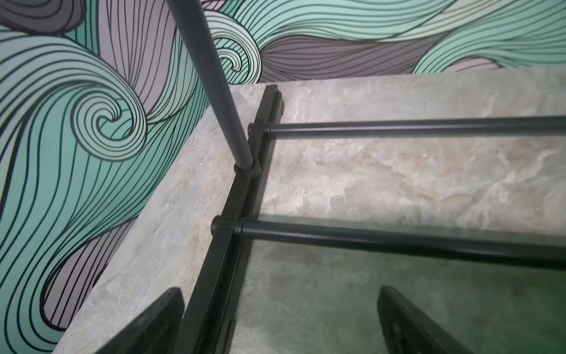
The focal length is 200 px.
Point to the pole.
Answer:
(214, 92)

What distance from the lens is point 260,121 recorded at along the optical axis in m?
0.32

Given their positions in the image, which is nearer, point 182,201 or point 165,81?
point 182,201

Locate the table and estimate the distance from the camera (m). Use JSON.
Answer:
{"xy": [398, 171], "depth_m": 0.255}

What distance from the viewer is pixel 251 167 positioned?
25.2cm

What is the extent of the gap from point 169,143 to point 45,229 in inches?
7.32

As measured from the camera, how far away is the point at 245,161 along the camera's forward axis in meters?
0.24

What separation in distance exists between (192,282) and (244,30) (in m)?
0.45

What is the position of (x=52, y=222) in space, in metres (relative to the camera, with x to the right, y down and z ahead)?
(-0.245, 0.041, 0.213)

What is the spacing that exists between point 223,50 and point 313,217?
0.43m

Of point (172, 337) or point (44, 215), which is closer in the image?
point (172, 337)

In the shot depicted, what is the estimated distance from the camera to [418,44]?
0.38 metres

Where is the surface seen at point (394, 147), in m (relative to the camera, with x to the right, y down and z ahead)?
(0.163, -0.044, 0.279)

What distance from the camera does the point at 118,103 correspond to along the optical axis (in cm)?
27.2

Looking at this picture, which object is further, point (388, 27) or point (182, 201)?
point (388, 27)

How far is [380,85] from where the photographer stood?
38.5cm

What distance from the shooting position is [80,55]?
23.0cm

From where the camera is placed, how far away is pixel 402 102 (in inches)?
13.56

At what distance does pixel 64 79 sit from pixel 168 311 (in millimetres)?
281
